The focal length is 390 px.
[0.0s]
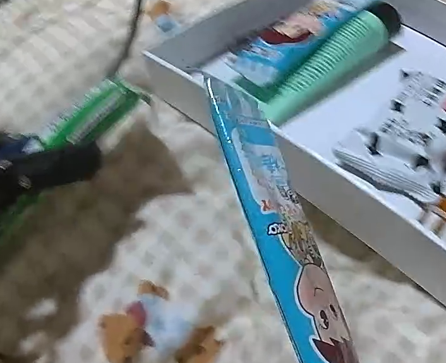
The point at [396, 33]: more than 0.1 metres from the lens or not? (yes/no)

Yes

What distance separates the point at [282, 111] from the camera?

0.220 metres

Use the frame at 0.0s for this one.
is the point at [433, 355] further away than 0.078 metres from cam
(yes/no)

Yes

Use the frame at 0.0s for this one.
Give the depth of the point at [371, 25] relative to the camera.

0.234 metres

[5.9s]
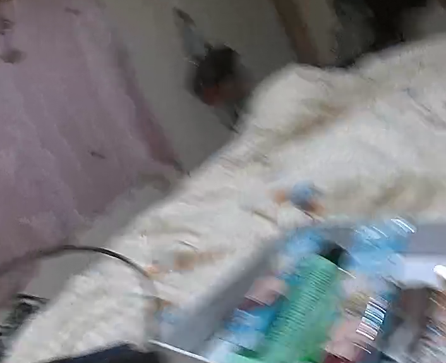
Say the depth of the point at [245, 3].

2.487 metres

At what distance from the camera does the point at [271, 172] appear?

0.688 metres

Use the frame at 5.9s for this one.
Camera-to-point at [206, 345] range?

0.305 metres

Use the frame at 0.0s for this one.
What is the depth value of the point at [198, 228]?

0.209 metres

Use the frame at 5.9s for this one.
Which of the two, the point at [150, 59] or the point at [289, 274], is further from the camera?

The point at [150, 59]

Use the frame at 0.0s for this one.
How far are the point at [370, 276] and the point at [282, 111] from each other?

0.104 metres

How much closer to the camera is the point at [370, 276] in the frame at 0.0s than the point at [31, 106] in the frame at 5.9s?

1.393 metres

